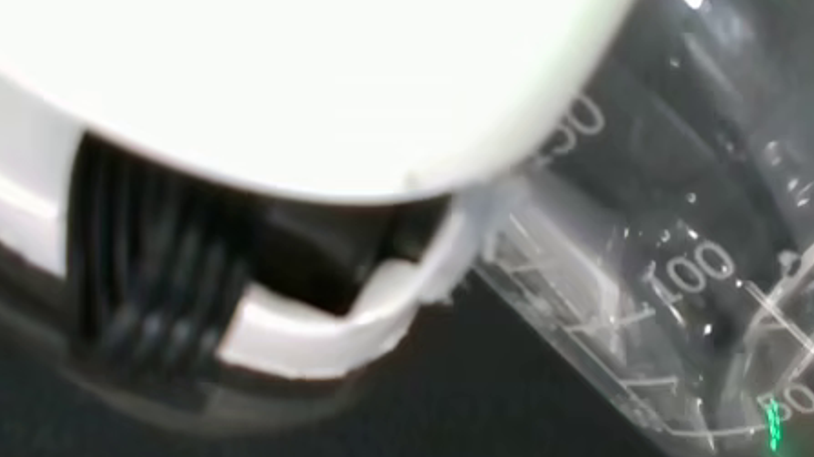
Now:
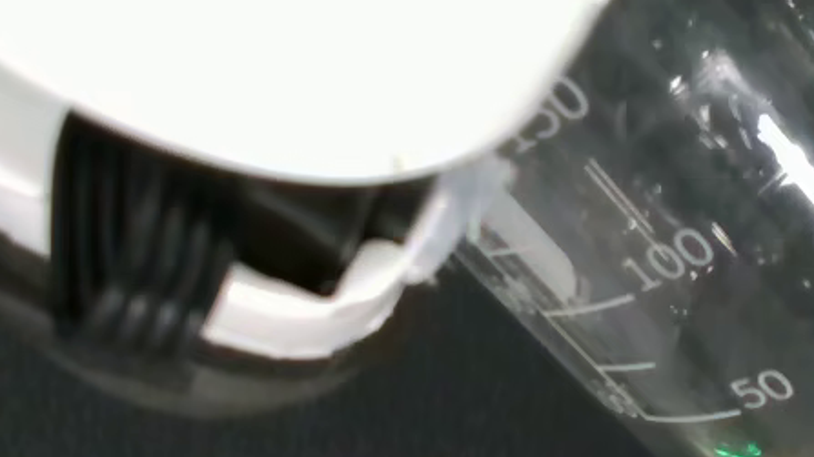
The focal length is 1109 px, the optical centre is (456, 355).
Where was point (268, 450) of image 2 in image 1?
out of view
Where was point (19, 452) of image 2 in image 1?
out of view
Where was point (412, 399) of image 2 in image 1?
out of view
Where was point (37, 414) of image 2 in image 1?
out of view
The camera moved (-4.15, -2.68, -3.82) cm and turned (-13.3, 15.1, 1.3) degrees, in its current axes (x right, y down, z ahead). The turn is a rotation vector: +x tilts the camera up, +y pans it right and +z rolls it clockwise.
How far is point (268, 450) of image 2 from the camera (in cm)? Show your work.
Same point in image 1: out of view, so can't triangulate
Depth by eye ≈ 28.0 cm
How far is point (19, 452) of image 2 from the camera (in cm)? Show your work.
Same point in image 1: out of view, so can't triangulate
Depth by eye ≈ 25.6 cm
